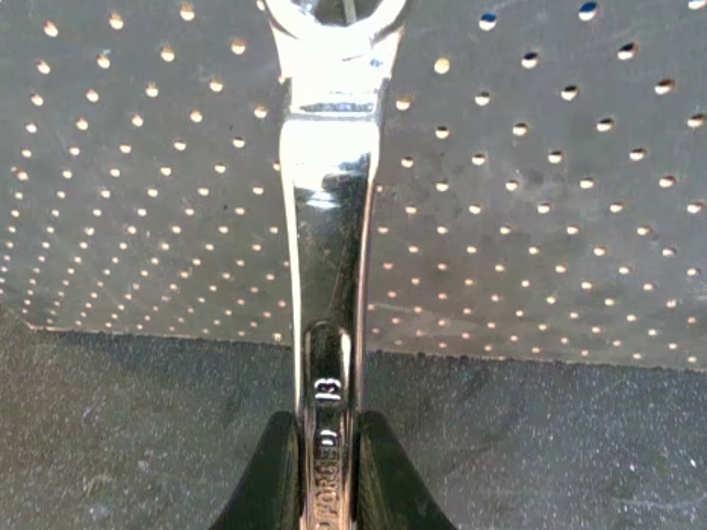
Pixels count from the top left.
the point at (264,97) depth (from camera) ... 17 cm
extra camera distance the point at (553,236) compared to the point at (129,20) ... 6 cm
range delta the point at (588,267) minus the pegboard located at (598,187) ... 4 cm
camera depth of the point at (665,374) ... 28 cm
viewer distance to the point at (526,489) ... 26 cm
lens-to-point at (495,438) distance ... 28 cm
measured distance the point at (665,374) to the pegboard located at (598,187) ... 16 cm
